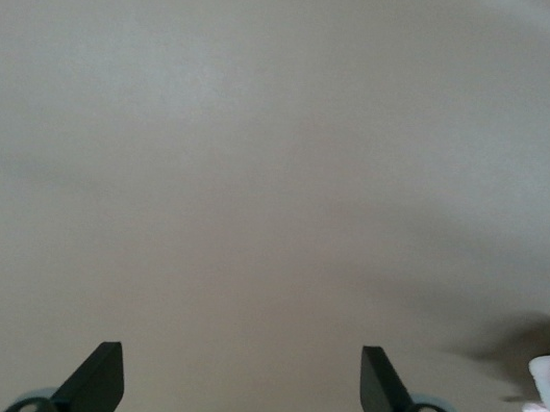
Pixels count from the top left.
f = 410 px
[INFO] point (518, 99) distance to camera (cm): 54.3
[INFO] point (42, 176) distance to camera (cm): 60.4
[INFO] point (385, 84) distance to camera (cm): 55.1
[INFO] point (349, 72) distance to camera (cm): 55.2
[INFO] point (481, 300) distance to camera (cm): 58.5
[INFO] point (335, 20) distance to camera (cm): 54.3
